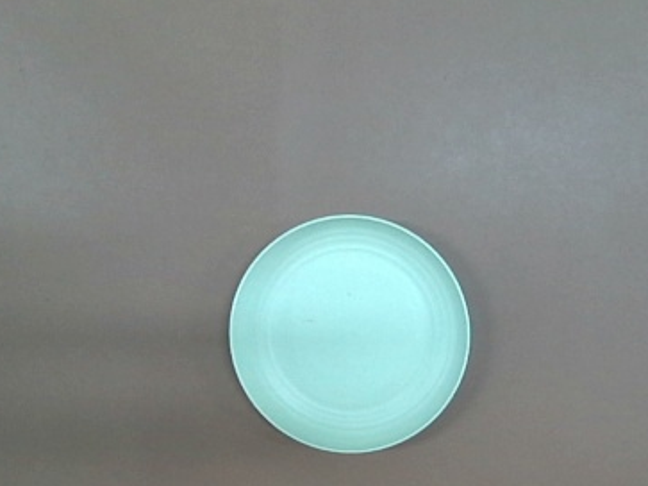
the round pale green shallow plate physical width:
22.4 centimeters
